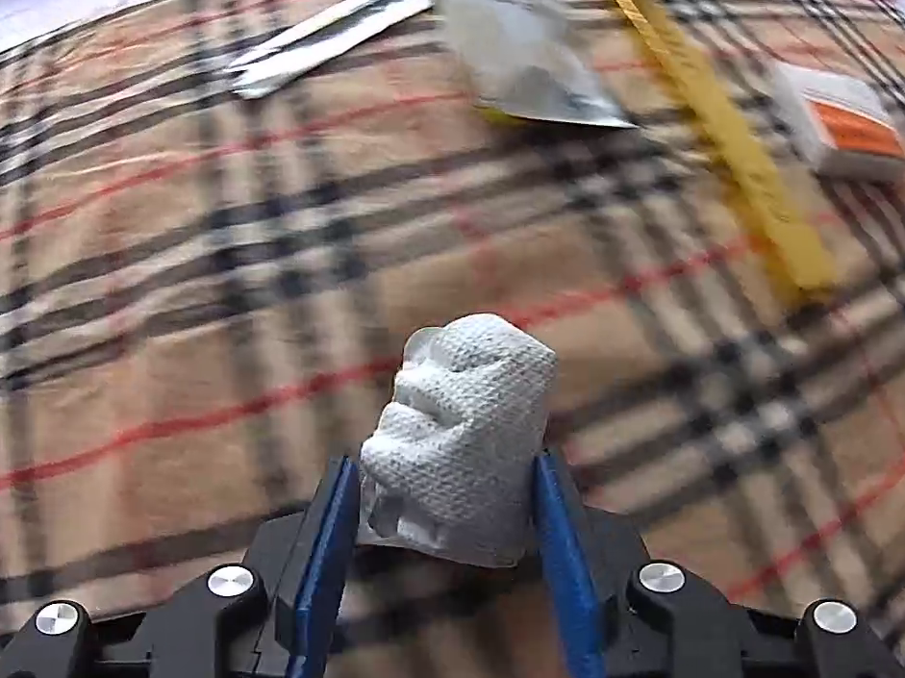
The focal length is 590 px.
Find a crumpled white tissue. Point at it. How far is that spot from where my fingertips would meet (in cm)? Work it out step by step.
Where the fingertips would meet: pixel (445, 473), depth ≈ 13.1 cm
Crumpled white tissue: pixel (465, 442), depth ≈ 10.7 cm
Ahead = object depth − fingertip depth = 10.7 − 13.1 = -2.4 cm
Right of the fingertips ≈ 0.4 cm
Down from the fingertips ≈ -1.2 cm
Total distance = √(ahead² + right² + down²) = √((-2.4)² + 0.4² + (-1.2)²) = 2.7 cm
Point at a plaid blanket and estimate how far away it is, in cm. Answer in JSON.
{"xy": [161, 313], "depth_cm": 14.7}
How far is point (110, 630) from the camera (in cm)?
6.7
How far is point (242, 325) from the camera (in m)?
0.147
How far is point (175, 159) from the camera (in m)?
0.174
